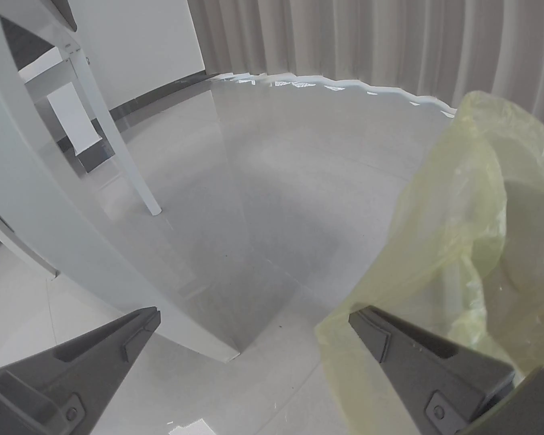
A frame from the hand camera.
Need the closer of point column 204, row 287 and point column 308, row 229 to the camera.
Point column 204, row 287
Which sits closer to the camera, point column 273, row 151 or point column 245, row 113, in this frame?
Point column 273, row 151
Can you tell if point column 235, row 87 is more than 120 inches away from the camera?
No
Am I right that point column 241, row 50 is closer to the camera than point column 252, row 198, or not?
No
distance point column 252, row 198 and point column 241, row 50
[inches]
57.2 inches
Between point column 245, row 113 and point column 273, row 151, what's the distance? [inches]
15.5 inches
